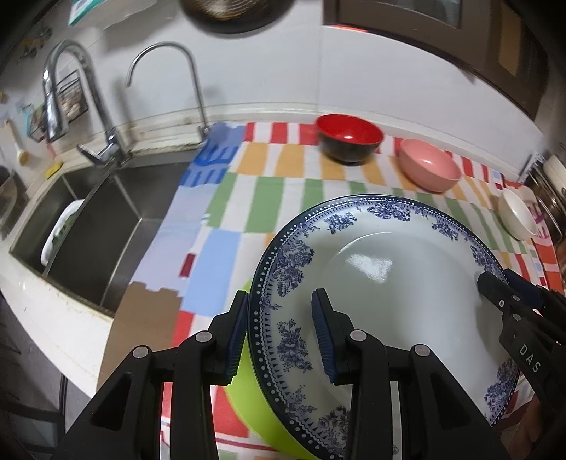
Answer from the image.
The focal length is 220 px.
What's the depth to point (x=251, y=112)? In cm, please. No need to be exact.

39 centimetres

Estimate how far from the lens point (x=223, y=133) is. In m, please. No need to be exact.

0.38 metres

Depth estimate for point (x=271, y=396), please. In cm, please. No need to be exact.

8 centimetres

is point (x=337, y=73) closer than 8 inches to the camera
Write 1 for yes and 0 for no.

0

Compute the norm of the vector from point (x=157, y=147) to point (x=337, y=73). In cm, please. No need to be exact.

42 centimetres

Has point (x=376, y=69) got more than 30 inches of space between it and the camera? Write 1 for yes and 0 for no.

0

